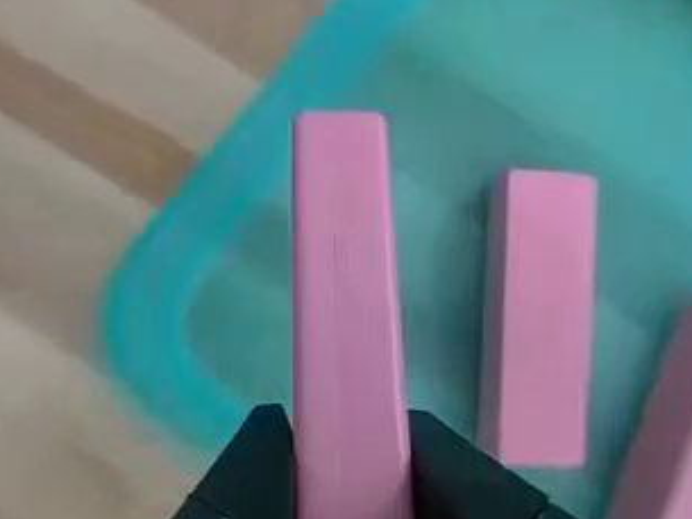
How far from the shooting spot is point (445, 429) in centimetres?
9.8

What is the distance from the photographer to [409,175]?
0.686ft

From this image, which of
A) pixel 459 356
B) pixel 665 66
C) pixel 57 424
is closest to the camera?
pixel 57 424

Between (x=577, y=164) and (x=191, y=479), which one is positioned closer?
(x=191, y=479)

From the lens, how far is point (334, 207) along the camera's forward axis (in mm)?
103

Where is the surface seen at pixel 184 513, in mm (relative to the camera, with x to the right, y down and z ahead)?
(-16, 25, 70)

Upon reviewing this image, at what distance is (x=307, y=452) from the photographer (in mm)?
86

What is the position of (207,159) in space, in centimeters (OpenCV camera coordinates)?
(-3.7, -2.6, 19.8)

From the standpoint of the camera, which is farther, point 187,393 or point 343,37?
point 343,37

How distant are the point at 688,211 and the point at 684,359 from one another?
47 millimetres

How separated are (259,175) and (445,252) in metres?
0.055

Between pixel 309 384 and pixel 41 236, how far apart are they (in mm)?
122

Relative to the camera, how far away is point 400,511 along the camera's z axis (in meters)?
0.085

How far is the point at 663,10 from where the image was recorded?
231 mm

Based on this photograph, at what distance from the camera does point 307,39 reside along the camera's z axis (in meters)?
0.208

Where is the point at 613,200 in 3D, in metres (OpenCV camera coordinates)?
(0.077, -0.017, 0.221)

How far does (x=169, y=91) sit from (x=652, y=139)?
5.51 inches

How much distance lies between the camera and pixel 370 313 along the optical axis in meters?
0.096

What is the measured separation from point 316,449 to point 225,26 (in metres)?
0.148

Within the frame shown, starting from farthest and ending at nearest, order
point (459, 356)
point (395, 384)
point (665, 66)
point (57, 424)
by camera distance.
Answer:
point (665, 66)
point (459, 356)
point (57, 424)
point (395, 384)

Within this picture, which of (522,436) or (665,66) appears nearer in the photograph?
(522,436)

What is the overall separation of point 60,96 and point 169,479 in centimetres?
10.4

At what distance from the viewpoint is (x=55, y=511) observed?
0.588 ft
